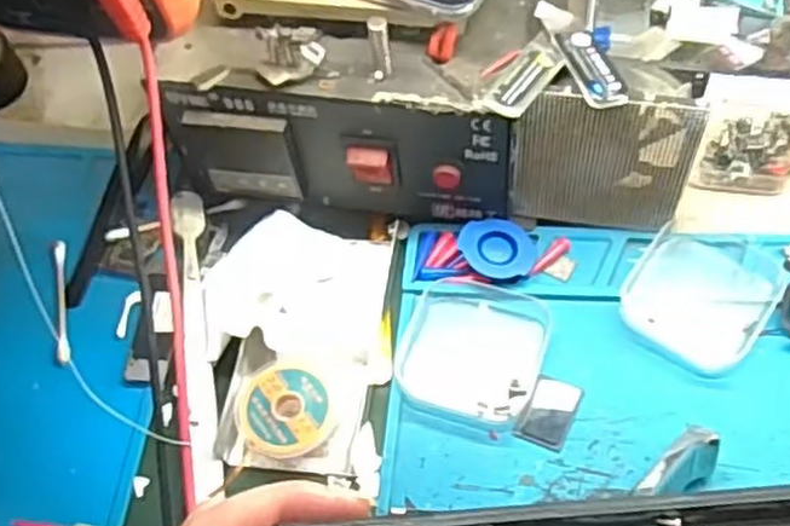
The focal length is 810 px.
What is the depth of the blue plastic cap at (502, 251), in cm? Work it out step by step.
Edges: (458, 249), (538, 249)
Actual size ≈ 3.9 cm
Size in pixels = 538 - 458 = 80 px
Distance = focal length · actual size / size in pixels = 810 · 3.9 / 80 = 39.5 cm
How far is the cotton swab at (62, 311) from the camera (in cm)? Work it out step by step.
Edges: (59, 240), (63, 367)
Actual size ≈ 6.2 cm
Size in pixels = √((63 - 59)² + (367 - 240)²) = 127 px
Distance = focal length · actual size / size in pixels = 810 · 6.2 / 127 = 39.5 cm
